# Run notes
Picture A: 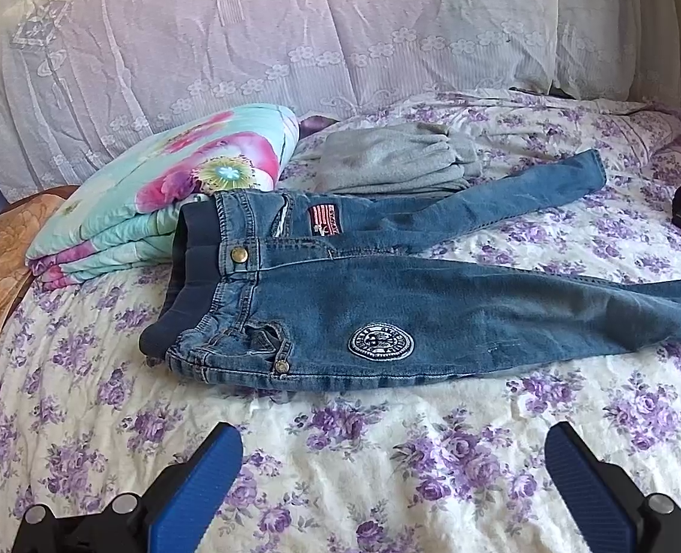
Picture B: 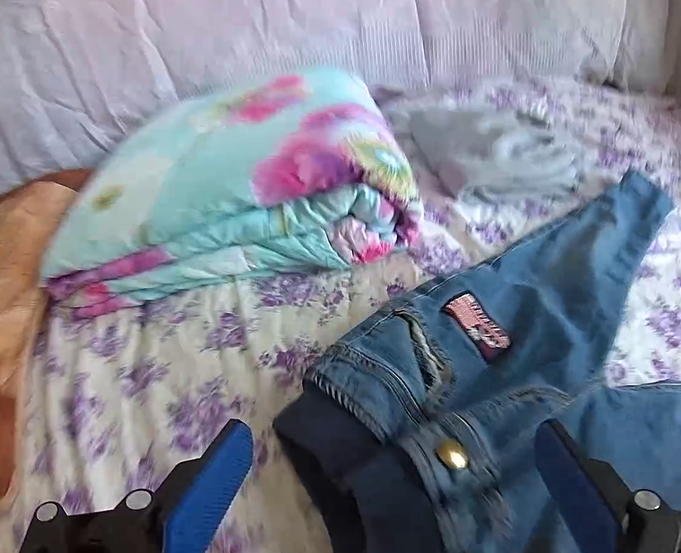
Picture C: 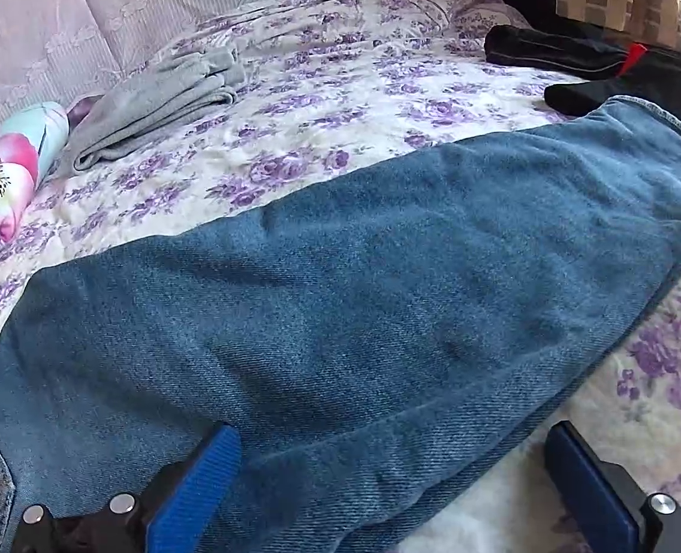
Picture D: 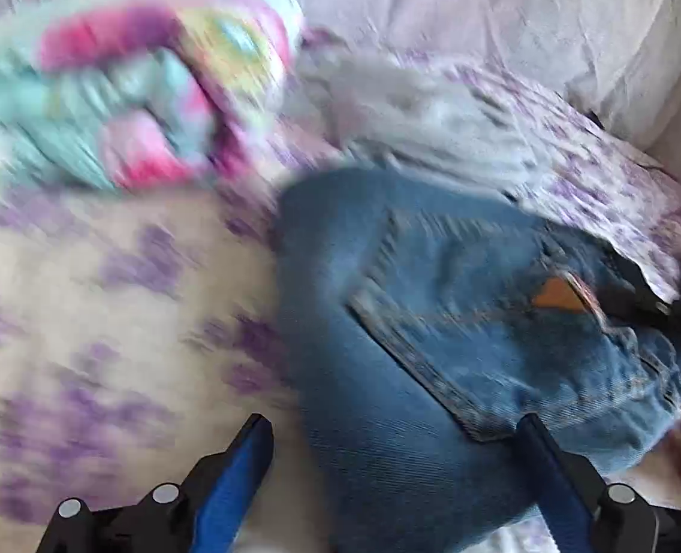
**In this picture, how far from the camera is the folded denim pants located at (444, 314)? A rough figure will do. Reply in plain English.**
That's 6 inches.

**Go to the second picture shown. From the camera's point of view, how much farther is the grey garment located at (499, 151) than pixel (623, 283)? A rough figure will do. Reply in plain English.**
Close to 6 inches.

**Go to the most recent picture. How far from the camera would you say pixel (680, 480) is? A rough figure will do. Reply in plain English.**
Around 6 inches.

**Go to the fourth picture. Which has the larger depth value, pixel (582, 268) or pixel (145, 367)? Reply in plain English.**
Pixel (582, 268), I'd say.

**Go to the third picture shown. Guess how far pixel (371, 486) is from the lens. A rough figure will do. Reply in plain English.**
Its depth is about 3 inches.

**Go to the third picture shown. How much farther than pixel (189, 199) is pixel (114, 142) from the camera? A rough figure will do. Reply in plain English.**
Roughly 6 inches farther from the camera.

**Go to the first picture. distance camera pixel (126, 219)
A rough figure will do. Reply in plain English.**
18 inches.

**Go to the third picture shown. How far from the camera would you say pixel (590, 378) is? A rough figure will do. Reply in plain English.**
The depth is 4 inches.

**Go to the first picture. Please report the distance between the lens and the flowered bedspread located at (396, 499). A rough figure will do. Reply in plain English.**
The camera is 8 inches from the flowered bedspread located at (396, 499).

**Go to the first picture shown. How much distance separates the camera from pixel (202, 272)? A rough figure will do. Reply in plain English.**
It's 14 inches away.

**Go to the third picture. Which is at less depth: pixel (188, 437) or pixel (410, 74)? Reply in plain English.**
Pixel (188, 437) is closer.

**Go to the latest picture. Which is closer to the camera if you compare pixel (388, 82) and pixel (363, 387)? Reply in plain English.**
Pixel (363, 387) is nearer.

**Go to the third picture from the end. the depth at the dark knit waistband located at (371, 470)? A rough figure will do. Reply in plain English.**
I'd say 7 inches.

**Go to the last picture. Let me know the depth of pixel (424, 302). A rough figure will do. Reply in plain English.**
6 inches, roughly.

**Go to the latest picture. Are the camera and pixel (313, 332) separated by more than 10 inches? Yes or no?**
no

